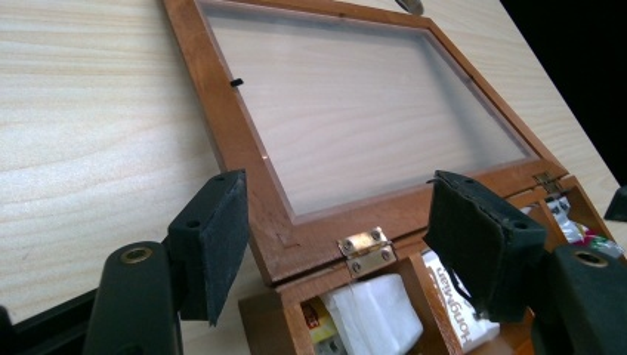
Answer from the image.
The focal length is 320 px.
Operator: For my lab report, what is the width of the brass hinge at column 367, row 247?
A. 2.8 cm
B. 10.7 cm
C. 5.5 cm
D. 1.5 cm
Robot: D
Operator: Can you see whether the brass hinge at column 367, row 247 or the lid at column 351, row 107 is farther from the camera?
A. the lid
B. the brass hinge
Robot: A
Operator: Distance from the brass hinge at column 367, row 247 to the lid at column 351, row 107?
A. 9.0 cm
B. 19.7 cm
C. 13.4 cm
Robot: C
